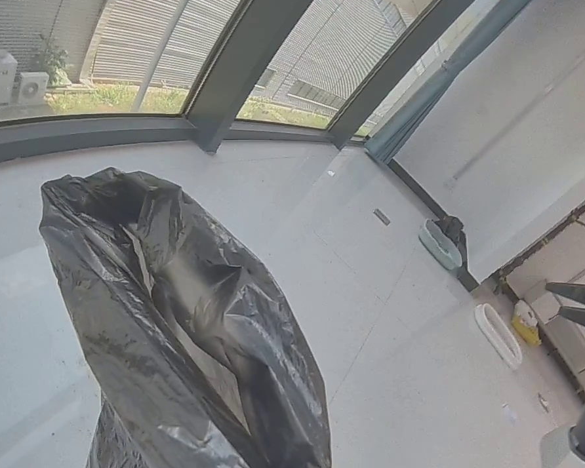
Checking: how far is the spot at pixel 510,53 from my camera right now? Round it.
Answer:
About 269 cm.
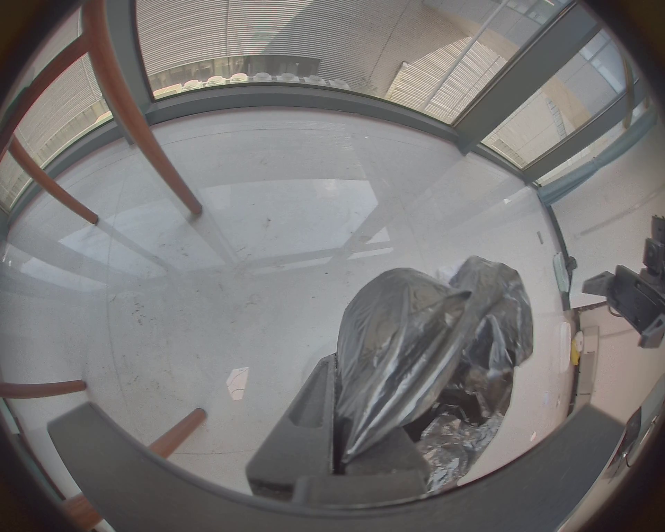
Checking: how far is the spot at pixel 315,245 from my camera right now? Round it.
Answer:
About 40 cm.
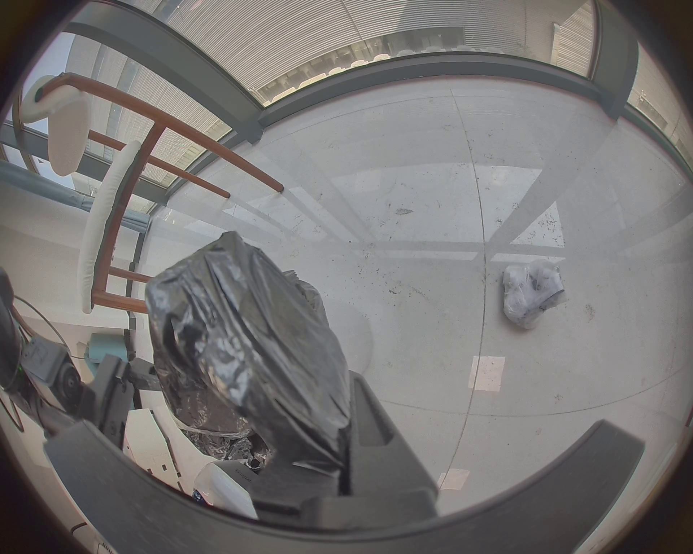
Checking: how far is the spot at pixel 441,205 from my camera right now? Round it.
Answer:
About 35 cm.
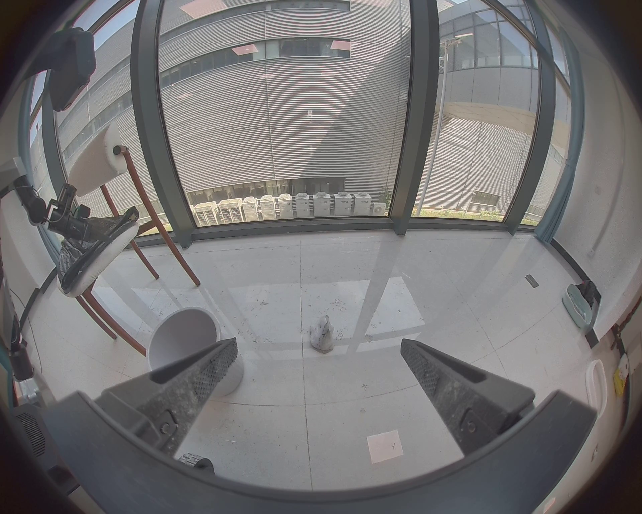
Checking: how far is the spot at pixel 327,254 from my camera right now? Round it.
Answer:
About 96 cm.
